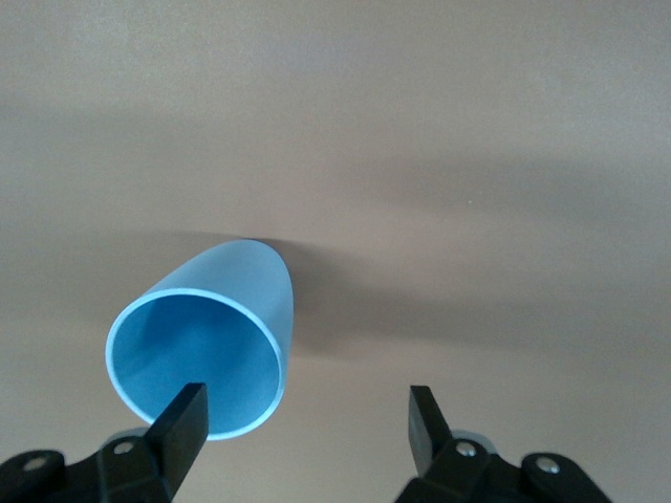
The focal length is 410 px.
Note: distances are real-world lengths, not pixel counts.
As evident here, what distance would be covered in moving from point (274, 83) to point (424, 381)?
22.1cm

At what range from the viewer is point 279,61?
0.225 metres

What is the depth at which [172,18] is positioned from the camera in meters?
0.221

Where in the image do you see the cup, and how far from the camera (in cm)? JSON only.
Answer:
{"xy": [210, 335], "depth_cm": 22.9}

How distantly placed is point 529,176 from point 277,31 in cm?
16.6

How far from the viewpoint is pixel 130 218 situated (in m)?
0.260

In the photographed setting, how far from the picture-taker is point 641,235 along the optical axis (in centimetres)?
24.8

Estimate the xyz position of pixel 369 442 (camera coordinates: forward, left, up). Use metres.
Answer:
(0.312, -0.024, -0.146)

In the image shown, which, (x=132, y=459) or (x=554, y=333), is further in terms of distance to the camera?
(x=554, y=333)

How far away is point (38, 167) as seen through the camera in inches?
9.92

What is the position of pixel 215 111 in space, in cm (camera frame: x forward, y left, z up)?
(23.6, 7.2, 8.3)

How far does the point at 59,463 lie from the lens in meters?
0.103

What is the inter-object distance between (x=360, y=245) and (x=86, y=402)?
0.248 m

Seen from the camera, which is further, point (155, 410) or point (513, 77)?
point (513, 77)

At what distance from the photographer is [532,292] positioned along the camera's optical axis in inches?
10.38

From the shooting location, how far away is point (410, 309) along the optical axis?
27.2 centimetres

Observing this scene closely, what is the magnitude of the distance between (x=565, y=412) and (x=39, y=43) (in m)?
0.415

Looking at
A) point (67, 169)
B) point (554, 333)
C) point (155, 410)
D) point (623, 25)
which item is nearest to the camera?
point (155, 410)
